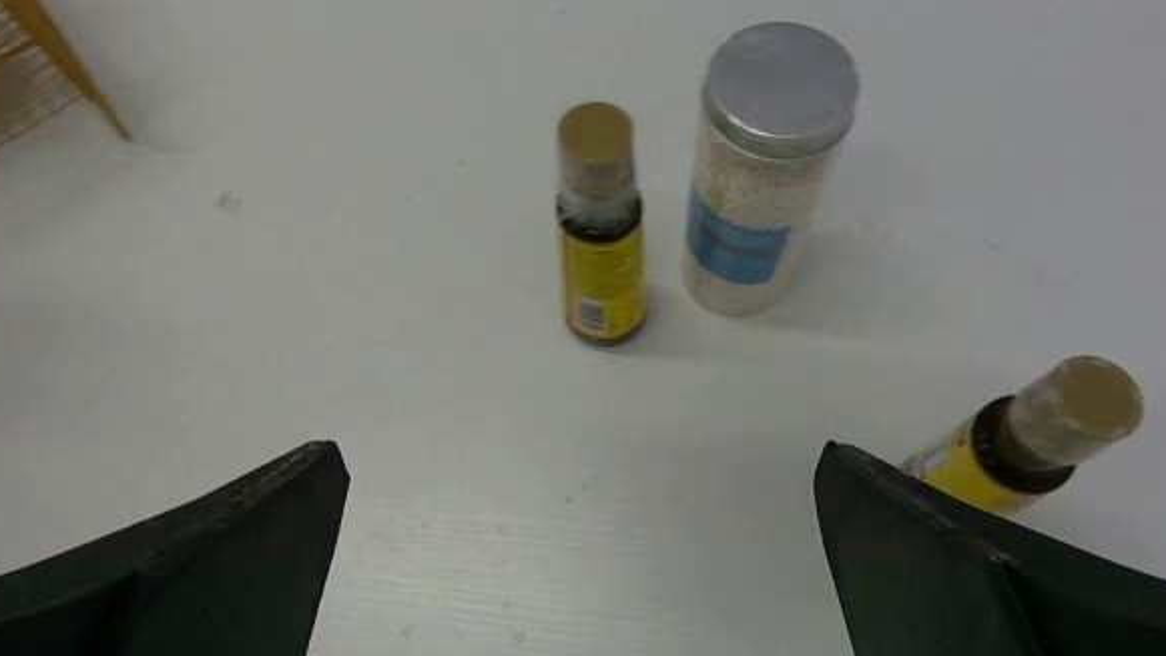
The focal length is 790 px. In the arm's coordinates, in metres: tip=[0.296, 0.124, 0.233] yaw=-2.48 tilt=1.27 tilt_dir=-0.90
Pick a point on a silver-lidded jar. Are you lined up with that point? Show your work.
Silver-lidded jar: pixel (767, 171)
Going straight down, the gripper lands at: (614, 597)
Offset right in the picture ≈ 0.066 m
Offset up in the picture ≈ 0.141 m
Picture right, in the arm's axes = (cos(yaw), sin(yaw)) = (cos(-2.48), sin(-2.48)) = (-0.789, -0.614)
Picture up, in the arm's axes = (-sin(yaw), cos(yaw)) = (0.614, -0.789)
Move = offset right × picture right + offset up × picture up = 0.066 × (-0.789, -0.614) + 0.141 × (0.614, -0.789) = (0.034, -0.152) m
New position = tip + move = (0.296, 0.124) + (0.034, -0.152) = (0.330, -0.028) m
Length of the move = √(0.034² + (-0.152)²) = 0.156 m
Lined up (within 0.02 m)? 0.156 ≥ 0.02, so no
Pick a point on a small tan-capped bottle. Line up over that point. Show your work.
Small tan-capped bottle: pixel (599, 227)
Going straight down, the gripper lands at: (614, 597)
Offset right in the picture ≈ 0.000 m
Offset up in the picture ≈ 0.130 m
Picture right, in the arm's axes = (cos(yaw), sin(yaw)) = (cos(-2.48), sin(-2.48)) = (-0.789, -0.614)
Picture up, in the arm's axes = (-sin(yaw), cos(yaw)) = (0.614, -0.789)
Move = offset right × picture right + offset up × picture up = 0.000 × (-0.789, -0.614) + 0.130 × (0.614, -0.789) = (0.080, -0.103) m
New position = tip + move = (0.296, 0.124) + (0.080, -0.103) = (0.376, 0.021) m
Length of the move = √(0.080² + (-0.103)²) = 0.130 m
Lined up before the move (within 0.02 m)? 0.130 ≥ 0.02, so no
